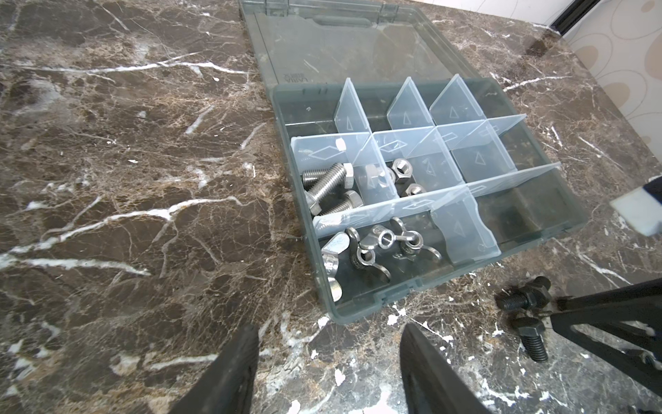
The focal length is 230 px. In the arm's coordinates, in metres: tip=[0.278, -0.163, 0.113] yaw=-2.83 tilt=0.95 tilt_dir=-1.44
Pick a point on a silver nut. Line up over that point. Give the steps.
Silver nut: at (401, 167)
Where the gripper would land: (297, 332)
Offset right in the picture ≈ 0.111 m
Offset up in the picture ≈ 0.158 m
Picture right, in the arm's axes = (cos(yaw), sin(yaw)) = (cos(-2.83), sin(-2.83)) = (-0.952, -0.307)
Picture up, in the arm's axes = (-sin(yaw), cos(yaw)) = (0.307, -0.952)
Move = offset right × picture right + offset up × picture up = 0.111 × (-0.952, -0.307) + 0.158 × (0.307, -0.952) = (-0.057, -0.184) m
Goal = tip + move = (0.278, -0.163) + (-0.057, -0.184) = (0.221, -0.347) m
Length of the move = √((-0.057)² + (-0.184)²) = 0.193 m
Lined up to begin with (within 0.02 m)? 0.193 ≥ 0.02, so no
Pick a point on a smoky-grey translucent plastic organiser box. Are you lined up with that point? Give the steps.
Smoky-grey translucent plastic organiser box: at (497, 201)
Where the gripper would land: (297, 332)
Offset right in the picture ≈ 0.245 m
Offset up in the picture ≈ 0.134 m
Picture right, in the arm's axes = (cos(yaw), sin(yaw)) = (cos(-2.83), sin(-2.83)) = (-0.952, -0.307)
Picture up, in the arm's axes = (-sin(yaw), cos(yaw)) = (0.307, -0.952)
Move = offset right × picture right + offset up × picture up = 0.245 × (-0.952, -0.307) + 0.134 × (0.307, -0.952) = (-0.192, -0.203) m
Goal = tip + move = (0.278, -0.163) + (-0.192, -0.203) = (0.086, -0.366) m
Length of the move = √((-0.192)² + (-0.203)²) = 0.279 m
Lined up (within 0.02 m)? 0.279 ≥ 0.02, so no
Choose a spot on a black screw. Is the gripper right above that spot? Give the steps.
Black screw: at (529, 326)
Where the gripper would land: (297, 332)
Offset right in the picture ≈ 0.216 m
Offset up in the picture ≈ 0.002 m
Picture right, in the arm's axes = (cos(yaw), sin(yaw)) = (cos(-2.83), sin(-2.83)) = (-0.952, -0.307)
Picture up, in the arm's axes = (-sin(yaw), cos(yaw)) = (0.307, -0.952)
Move = offset right × picture right + offset up × picture up = 0.216 × (-0.952, -0.307) + 0.002 × (0.307, -0.952) = (-0.205, -0.068) m
Goal = tip + move = (0.278, -0.163) + (-0.205, -0.068) = (0.073, -0.231) m
Length of the move = √((-0.205)² + (-0.068)²) = 0.216 m
Lined up (within 0.02 m)? 0.216 ≥ 0.02, so no
